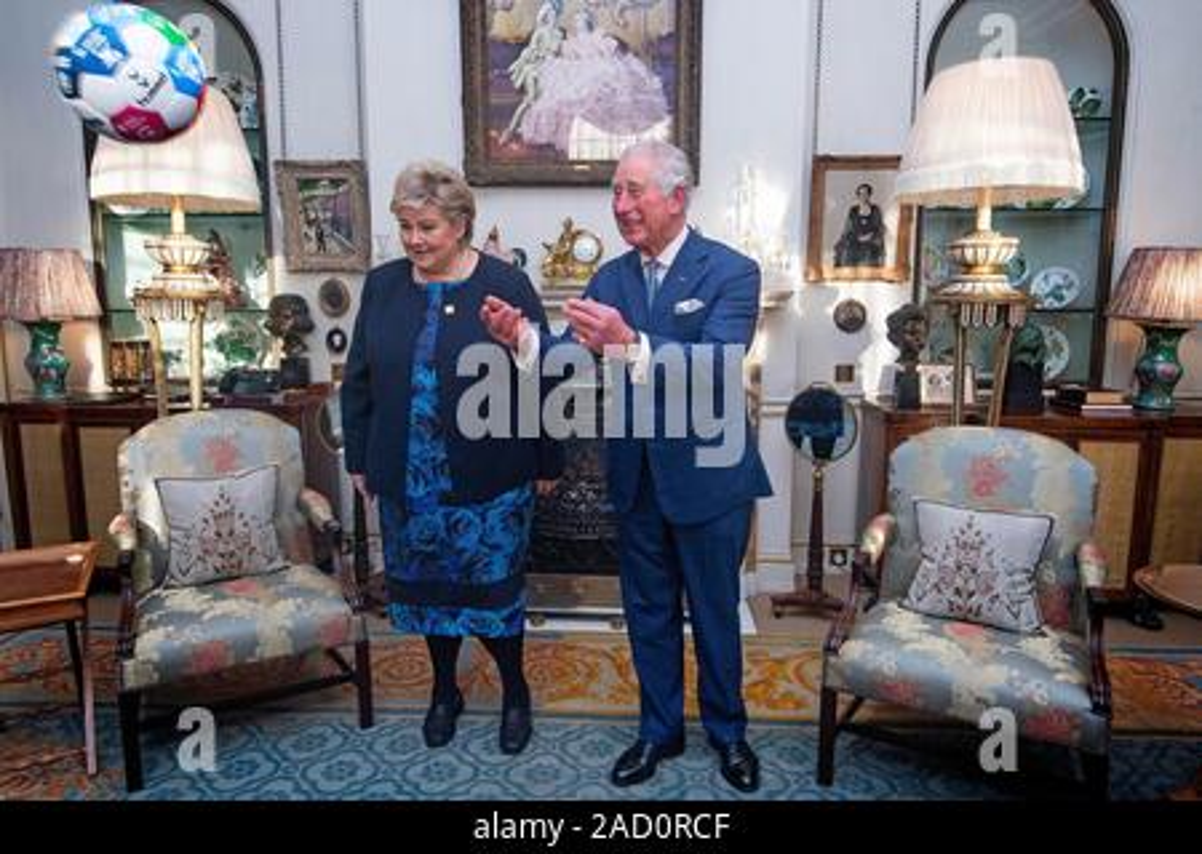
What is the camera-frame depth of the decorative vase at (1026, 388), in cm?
335.9
